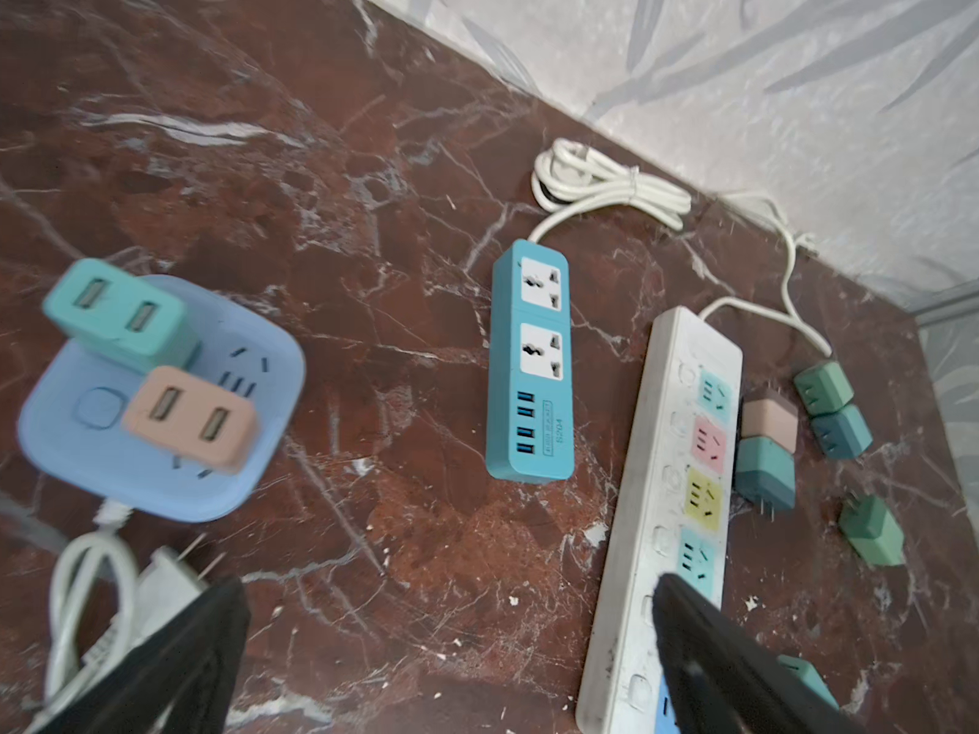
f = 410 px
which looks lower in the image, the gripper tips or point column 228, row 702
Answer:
Point column 228, row 702.
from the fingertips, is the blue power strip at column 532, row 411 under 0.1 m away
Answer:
No.
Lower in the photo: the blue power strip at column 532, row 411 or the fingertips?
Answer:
The fingertips.
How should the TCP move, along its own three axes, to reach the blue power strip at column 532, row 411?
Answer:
0.056 m to the right, then 0.058 m down, then 0.166 m forward.
